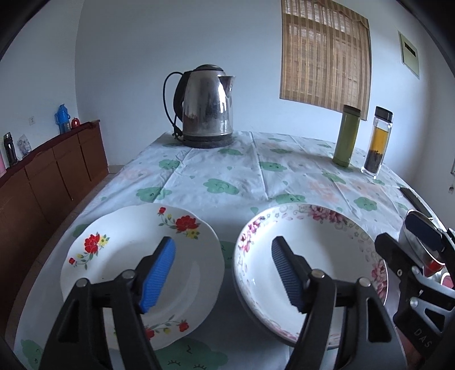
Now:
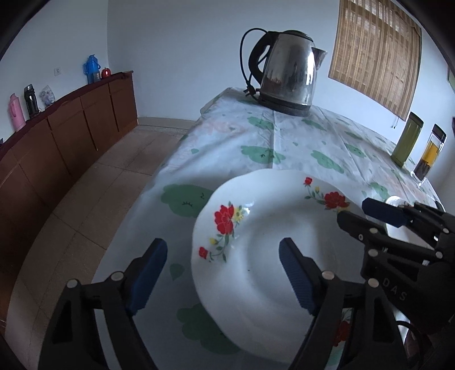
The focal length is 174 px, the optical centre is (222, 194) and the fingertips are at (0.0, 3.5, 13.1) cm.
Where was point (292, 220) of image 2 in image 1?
[146, 242]
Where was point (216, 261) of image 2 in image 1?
[79, 267]
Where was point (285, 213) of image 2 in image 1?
[142, 238]
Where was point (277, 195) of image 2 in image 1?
[136, 224]
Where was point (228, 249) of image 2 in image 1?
[90, 262]
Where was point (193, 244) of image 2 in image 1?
[67, 256]
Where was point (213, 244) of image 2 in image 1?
[79, 257]
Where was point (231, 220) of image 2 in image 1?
[96, 244]
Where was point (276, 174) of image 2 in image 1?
[135, 209]
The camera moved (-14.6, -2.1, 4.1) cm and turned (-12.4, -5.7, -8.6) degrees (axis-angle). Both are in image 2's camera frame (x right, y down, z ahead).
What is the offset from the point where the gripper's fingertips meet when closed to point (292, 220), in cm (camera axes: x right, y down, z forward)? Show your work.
Match in image 1: (146, 242)
Lens distortion: too large to triangulate
Estimated depth ≈ 16.3 cm
Right of the camera ≈ 7.0 cm
Down from the camera ≈ 2.6 cm
Offset = (right, down, depth) - fingertips = (7.0, 2.6, 16.3) - (0.0, 3.5, 13.1) = (7.0, -0.9, 3.2) cm
Would the fingertips close on that exact spot? no
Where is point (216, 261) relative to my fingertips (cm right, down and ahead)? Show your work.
Match in image 1: (79, 267)
Lens distortion: too large to triangulate
Estimated depth ≈ 11.5 cm
Right of the camera ≈ -0.4 cm
Down from the camera ≈ 4.6 cm
Offset = (right, down, depth) - fingertips = (-0.4, 4.6, 11.5) - (0.0, 3.5, 13.1) = (-0.4, 1.1, -1.6) cm
Would the fingertips close on that exact spot? yes
